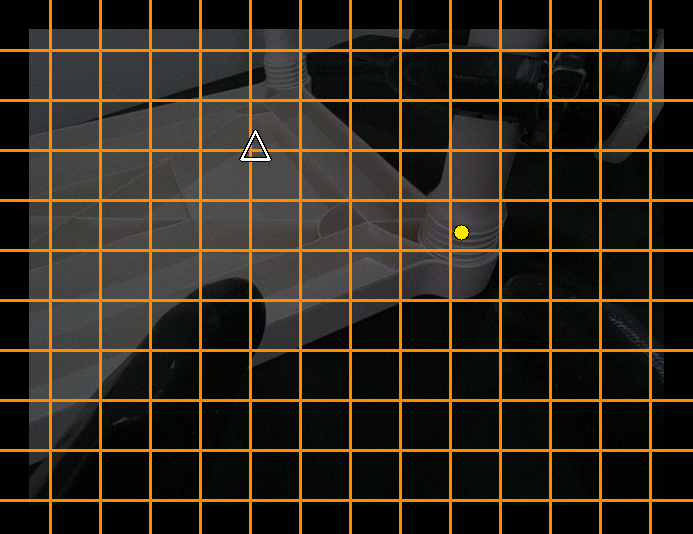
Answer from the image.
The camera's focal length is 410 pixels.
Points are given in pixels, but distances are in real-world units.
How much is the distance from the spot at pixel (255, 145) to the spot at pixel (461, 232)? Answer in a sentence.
The spot at pixel (461, 232) lies at a distance from the spot at pixel (255, 145) of about 22.6 cm.

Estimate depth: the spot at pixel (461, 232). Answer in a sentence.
The spot at pixel (461, 232) appears at a camera distance of 22.1 cm.

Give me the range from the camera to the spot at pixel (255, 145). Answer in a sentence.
The spot at pixel (255, 145) lies at roughly 36.5 cm from the camera.

